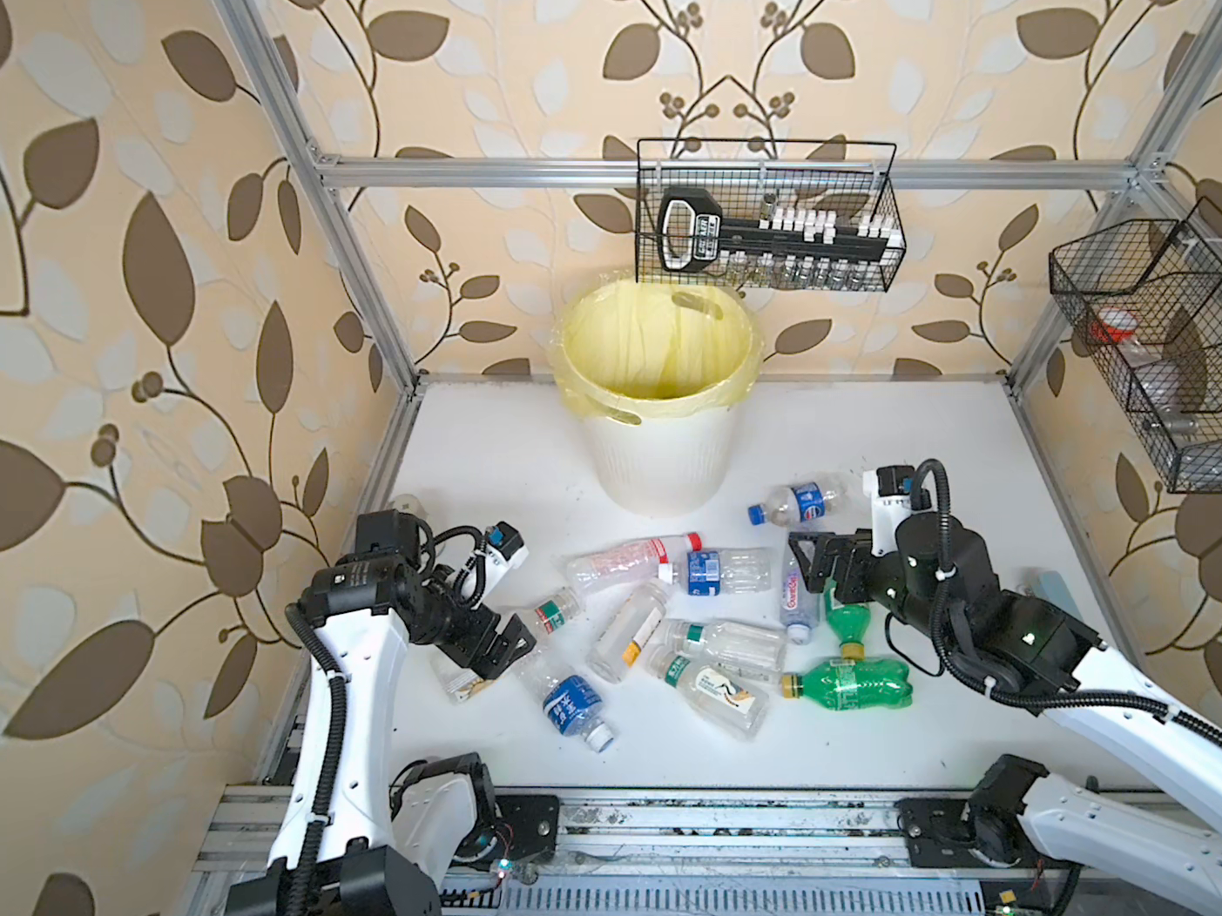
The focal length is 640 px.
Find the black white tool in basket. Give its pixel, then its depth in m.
(696, 235), 0.854 m
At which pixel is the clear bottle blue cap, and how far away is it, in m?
(813, 500), 0.992 m
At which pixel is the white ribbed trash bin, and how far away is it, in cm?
(676, 463), 92.4 cm
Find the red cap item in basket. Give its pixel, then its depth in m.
(1116, 324), 0.817 m
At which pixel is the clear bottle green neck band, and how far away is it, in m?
(749, 652), 0.877 m
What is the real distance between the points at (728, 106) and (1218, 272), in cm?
64.0
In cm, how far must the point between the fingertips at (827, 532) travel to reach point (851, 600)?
11.0
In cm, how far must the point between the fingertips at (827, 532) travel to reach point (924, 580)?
21.3
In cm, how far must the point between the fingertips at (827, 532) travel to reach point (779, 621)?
21.6
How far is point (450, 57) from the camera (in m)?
0.830
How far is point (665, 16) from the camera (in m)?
0.794
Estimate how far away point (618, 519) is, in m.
1.049
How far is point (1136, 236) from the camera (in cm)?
93.4
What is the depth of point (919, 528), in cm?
56.5
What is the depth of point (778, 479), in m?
1.071
